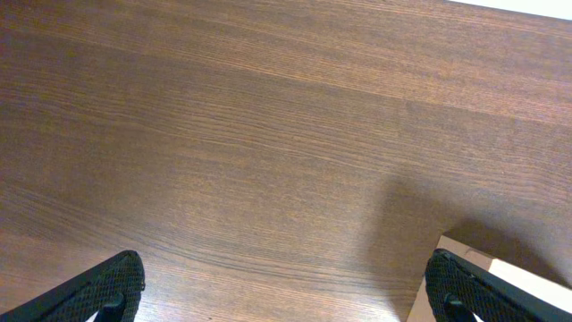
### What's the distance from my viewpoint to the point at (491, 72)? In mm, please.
about 401 millimetres

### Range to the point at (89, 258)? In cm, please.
about 39.4 centimetres

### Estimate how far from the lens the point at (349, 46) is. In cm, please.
about 40.5 centimetres

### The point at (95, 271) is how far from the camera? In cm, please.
about 7.6 centimetres

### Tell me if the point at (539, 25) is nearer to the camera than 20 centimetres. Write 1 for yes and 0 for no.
0

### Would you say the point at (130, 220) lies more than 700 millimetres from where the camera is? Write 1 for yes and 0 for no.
0

